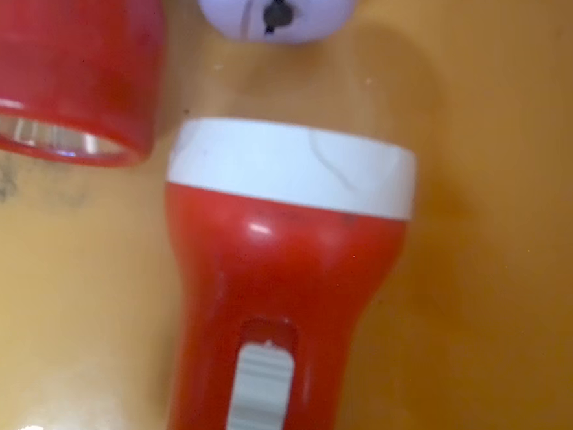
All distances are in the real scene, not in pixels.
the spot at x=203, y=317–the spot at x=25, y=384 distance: 0.07 metres.
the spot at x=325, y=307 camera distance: 0.08 metres.
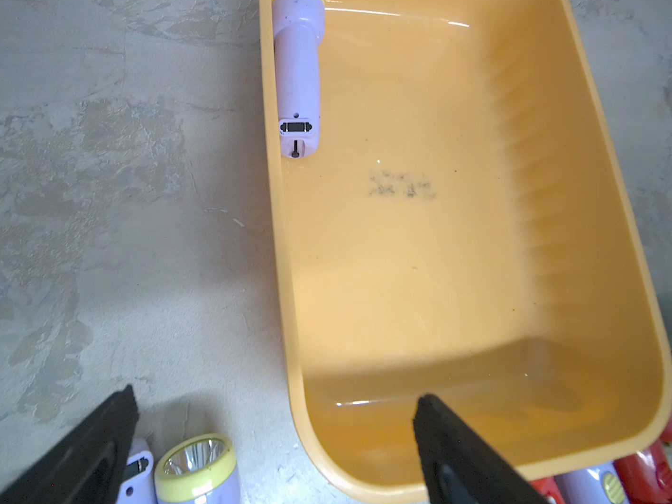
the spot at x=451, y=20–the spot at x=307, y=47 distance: 0.17 metres.
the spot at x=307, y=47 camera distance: 0.23 metres.
